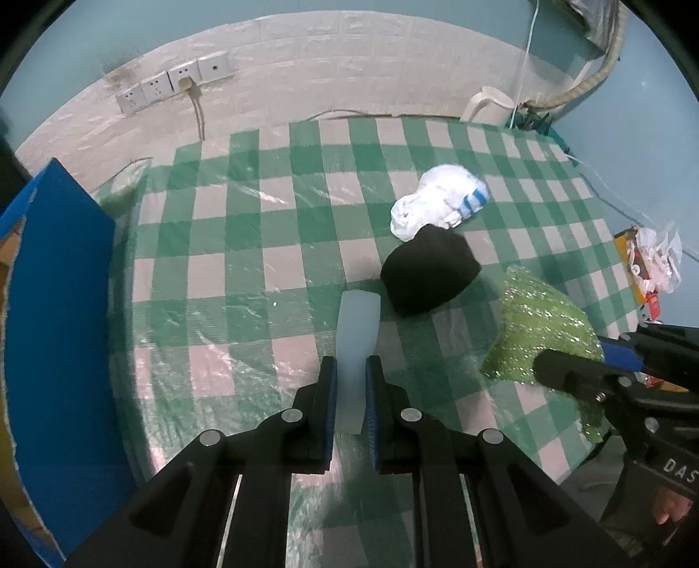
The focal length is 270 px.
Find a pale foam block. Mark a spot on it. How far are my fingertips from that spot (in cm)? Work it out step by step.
Where the fingertips would meet: at (347, 364), depth ≈ 13.1 cm
Pale foam block: at (356, 345), depth ≈ 12.8 cm
Forward = object depth − fingertip depth = 12.8 − 13.1 = -0.3 cm
Right of the fingertips ≈ 0.4 cm
Down from the fingertips ≈ -1.0 cm
Distance = √(forward² + right² + down²) = √((-0.3)² + 0.4² + (-1.0)²) = 1.1 cm
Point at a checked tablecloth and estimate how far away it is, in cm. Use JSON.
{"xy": [245, 271], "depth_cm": 18.9}
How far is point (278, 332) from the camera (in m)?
0.180
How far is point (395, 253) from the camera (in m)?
0.183
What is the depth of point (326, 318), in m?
0.190
